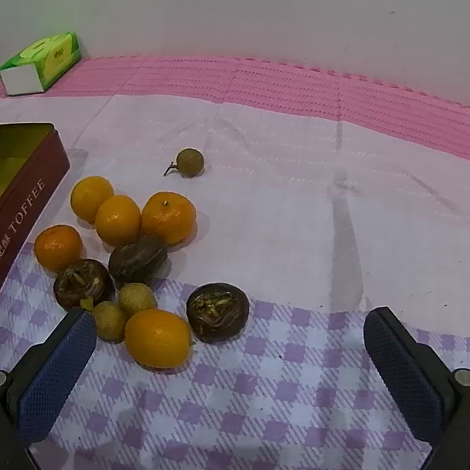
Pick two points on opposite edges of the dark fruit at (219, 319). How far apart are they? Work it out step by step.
True size ≈ 3.7 cm
Opposite edges: (213, 283), (223, 340)
Size in pixels = √((223 − 213)² + (340 − 283)²) = 58 px
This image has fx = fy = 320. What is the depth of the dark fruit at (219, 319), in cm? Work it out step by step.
Distance = focal length × true size / size in pixels = 320 × 3.7 / 58 = 20.4 cm
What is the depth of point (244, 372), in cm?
18.2
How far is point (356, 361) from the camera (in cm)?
18.2
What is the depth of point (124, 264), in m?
0.199
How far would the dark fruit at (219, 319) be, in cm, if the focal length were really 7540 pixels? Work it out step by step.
Distance = focal length × true size / size in pixels = 7540 × 3.7 / 58 = 481.0 cm
